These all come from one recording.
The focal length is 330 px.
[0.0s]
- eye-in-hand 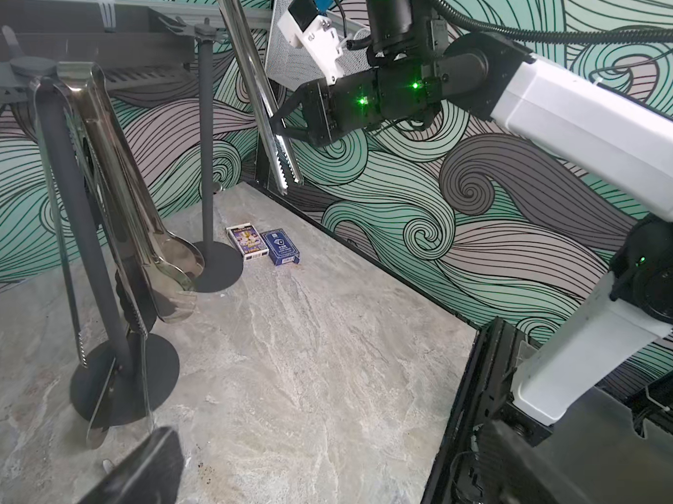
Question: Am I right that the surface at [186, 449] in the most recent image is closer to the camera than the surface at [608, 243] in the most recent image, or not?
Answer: yes

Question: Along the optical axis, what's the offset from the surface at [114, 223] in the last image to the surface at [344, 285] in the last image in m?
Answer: It's 0.443 m farther away.

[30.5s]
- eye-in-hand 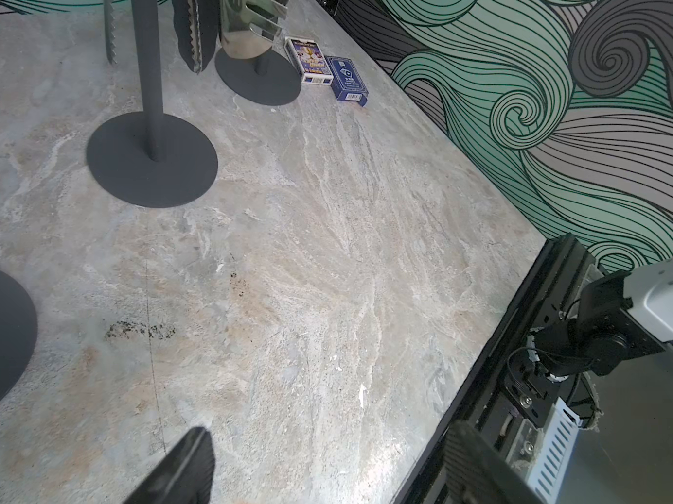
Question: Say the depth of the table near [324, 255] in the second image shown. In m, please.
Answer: About 0.426 m.

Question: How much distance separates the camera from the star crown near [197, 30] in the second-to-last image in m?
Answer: I'd say 0.399 m.

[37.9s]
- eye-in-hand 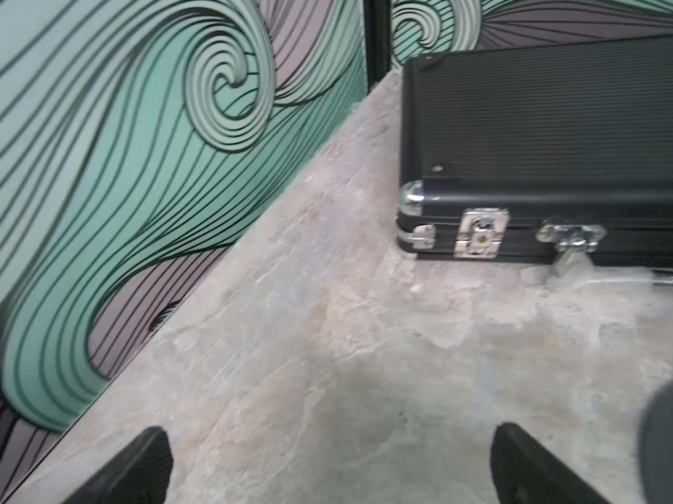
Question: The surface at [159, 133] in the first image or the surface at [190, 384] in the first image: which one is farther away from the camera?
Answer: It would be the surface at [159, 133] in the first image.

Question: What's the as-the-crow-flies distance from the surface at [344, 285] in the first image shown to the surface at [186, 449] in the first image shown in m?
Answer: ~0.410 m

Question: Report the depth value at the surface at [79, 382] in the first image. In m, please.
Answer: That's 0.468 m.

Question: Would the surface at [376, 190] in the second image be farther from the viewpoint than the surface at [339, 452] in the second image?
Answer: yes

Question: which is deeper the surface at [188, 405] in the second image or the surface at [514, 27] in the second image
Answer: The surface at [514, 27] in the second image is deeper.

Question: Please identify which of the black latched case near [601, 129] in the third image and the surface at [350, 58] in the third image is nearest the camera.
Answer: The black latched case near [601, 129] in the third image.

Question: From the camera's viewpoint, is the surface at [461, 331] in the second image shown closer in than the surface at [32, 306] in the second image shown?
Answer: no

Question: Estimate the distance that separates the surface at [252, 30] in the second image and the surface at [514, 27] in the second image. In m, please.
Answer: Close to 0.571 m.

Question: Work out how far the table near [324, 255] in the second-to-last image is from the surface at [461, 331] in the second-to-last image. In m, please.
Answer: Around 0.215 m, point to point.

